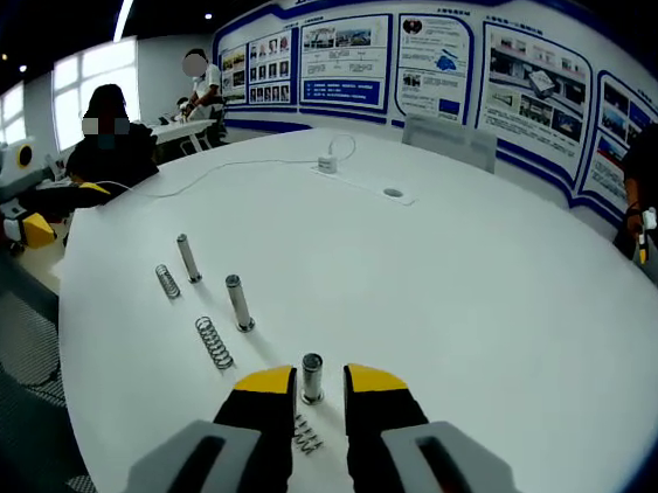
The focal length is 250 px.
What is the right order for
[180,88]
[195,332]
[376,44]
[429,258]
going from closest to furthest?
[195,332], [429,258], [376,44], [180,88]

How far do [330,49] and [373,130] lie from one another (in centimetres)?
105.5

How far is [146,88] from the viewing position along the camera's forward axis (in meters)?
2.667

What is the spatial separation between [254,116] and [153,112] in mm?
1958

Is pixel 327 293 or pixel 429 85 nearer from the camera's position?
pixel 327 293

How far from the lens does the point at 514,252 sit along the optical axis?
0.328m

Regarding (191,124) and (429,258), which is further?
(191,124)

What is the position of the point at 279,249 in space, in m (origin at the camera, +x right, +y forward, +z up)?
(-0.061, 0.302, -0.004)

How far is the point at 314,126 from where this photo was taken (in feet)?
8.739

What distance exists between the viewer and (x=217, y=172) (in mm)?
553

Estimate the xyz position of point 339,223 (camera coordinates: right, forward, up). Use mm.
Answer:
(16, 362, 34)

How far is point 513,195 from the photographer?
59.1 cm

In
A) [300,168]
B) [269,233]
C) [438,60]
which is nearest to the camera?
[269,233]

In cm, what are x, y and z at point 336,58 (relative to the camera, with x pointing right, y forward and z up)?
(9.1, 202.3, 196.2)

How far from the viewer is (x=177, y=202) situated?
1.346 ft

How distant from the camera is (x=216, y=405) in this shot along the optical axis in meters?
0.140

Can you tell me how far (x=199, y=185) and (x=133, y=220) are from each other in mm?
175

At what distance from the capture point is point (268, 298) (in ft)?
0.771

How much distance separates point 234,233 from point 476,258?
34.8 centimetres

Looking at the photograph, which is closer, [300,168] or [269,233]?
[269,233]

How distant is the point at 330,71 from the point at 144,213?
255.7 centimetres

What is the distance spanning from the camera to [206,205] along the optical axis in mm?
401

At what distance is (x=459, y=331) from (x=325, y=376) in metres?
0.138
